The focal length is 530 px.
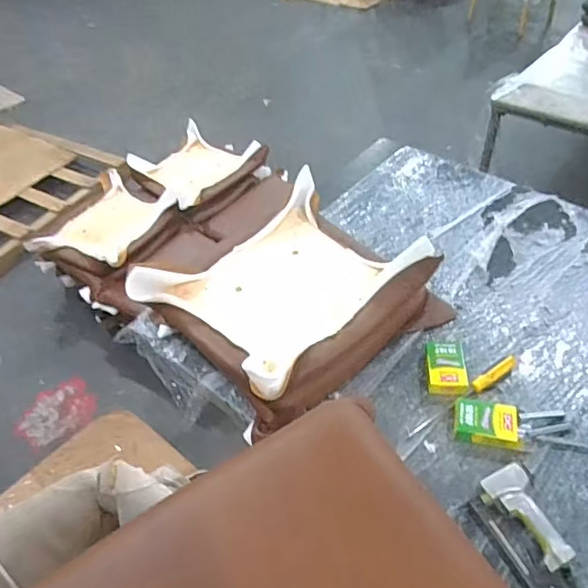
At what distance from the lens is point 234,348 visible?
1.08m

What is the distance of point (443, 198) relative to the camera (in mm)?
1531

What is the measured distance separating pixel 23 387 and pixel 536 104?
2320mm

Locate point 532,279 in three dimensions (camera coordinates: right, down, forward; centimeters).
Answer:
(57.7, -3.6, 128.0)

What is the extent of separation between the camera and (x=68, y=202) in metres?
2.71

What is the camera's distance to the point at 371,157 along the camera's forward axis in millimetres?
1779

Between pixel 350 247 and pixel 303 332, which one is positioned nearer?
pixel 303 332

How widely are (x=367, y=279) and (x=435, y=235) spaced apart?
0.37m

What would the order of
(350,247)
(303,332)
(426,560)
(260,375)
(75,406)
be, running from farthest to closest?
(75,406) > (350,247) > (303,332) > (260,375) > (426,560)

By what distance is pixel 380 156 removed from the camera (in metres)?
1.76

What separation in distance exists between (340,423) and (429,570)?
16.9cm

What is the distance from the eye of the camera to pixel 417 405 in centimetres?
107.8

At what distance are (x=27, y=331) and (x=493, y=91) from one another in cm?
222.5

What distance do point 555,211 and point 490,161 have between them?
1.02 meters

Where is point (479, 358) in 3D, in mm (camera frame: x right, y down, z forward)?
(404, 140, 1149)

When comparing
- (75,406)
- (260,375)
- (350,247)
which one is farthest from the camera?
(75,406)

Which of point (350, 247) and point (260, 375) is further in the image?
point (350, 247)

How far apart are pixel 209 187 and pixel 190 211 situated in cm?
13.6

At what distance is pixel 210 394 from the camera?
3.758 ft

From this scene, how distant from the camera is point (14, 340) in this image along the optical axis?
2214 mm

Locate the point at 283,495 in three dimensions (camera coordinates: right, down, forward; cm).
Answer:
(-1.0, 20.3, 53.2)

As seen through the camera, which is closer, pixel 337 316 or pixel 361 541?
pixel 361 541

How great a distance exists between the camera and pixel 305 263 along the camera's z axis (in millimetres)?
1218
